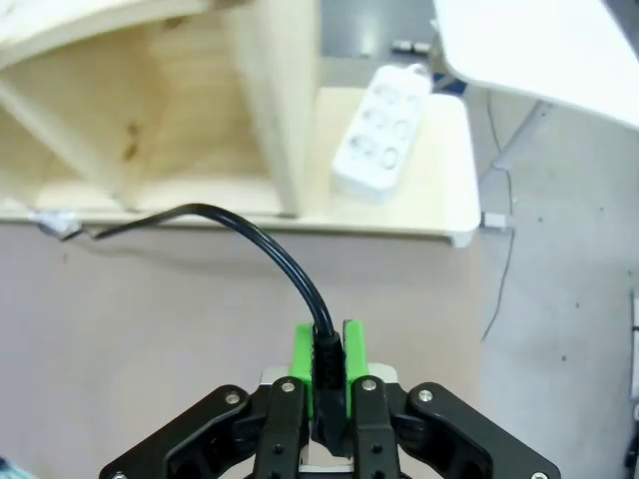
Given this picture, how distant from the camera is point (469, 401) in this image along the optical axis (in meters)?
0.378

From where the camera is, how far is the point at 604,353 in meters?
1.169

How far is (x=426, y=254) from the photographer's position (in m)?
0.435

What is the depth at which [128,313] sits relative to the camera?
1.391ft

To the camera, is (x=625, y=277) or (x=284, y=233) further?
(x=625, y=277)

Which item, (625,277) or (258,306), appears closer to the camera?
(258,306)

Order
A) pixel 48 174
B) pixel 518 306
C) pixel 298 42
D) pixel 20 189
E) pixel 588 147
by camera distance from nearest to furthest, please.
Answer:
pixel 298 42 → pixel 20 189 → pixel 48 174 → pixel 518 306 → pixel 588 147

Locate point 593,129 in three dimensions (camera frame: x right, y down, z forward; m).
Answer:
(1.489, -0.643, 1.486)

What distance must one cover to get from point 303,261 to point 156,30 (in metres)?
0.332

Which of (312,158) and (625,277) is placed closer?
(312,158)

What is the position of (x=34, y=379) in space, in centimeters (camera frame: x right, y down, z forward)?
(-43.1, 20.0, 39.4)

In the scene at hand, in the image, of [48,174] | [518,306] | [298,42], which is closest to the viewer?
[298,42]

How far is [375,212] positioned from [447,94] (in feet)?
4.733

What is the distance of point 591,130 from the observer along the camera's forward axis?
1.485 m

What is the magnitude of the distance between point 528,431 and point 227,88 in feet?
4.850

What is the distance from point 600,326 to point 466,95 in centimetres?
124.4

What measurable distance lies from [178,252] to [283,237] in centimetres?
14.0

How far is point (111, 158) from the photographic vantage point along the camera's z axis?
1.073ft

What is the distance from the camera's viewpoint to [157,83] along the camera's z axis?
397 millimetres

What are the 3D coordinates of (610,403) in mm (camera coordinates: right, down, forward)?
(1276, 687, 1100)

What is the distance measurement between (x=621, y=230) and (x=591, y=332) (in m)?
0.564

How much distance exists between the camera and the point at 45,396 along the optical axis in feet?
1.271

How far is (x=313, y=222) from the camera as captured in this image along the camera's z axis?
0.397 metres
